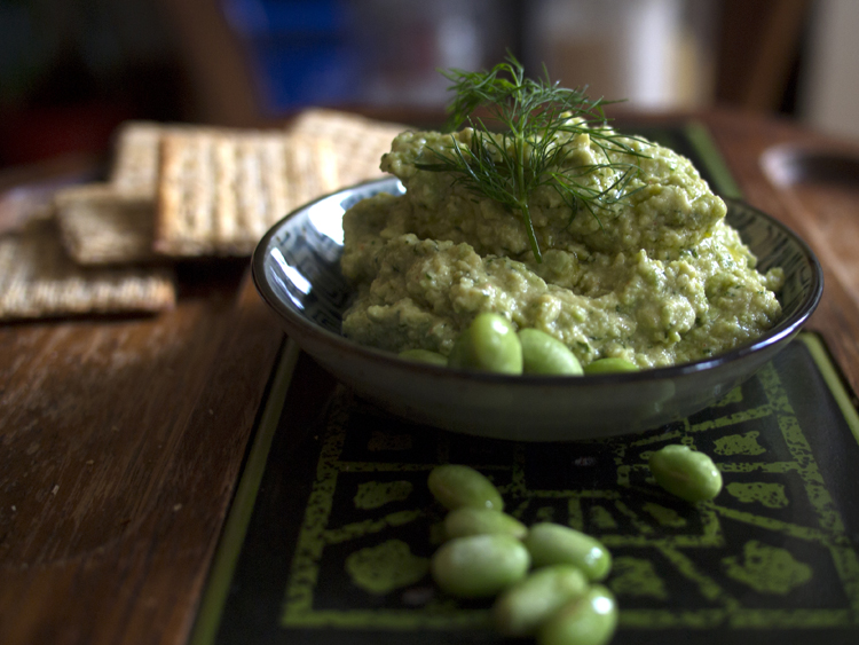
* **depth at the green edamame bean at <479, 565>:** 195 mm.
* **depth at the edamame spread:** 240 mm.
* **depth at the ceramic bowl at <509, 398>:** 206 mm.
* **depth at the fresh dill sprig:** 240 mm.
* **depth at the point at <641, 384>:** 204 mm.
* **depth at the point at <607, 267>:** 239 mm.
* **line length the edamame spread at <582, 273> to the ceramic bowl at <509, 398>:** 45 mm.
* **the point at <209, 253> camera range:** 328 mm.
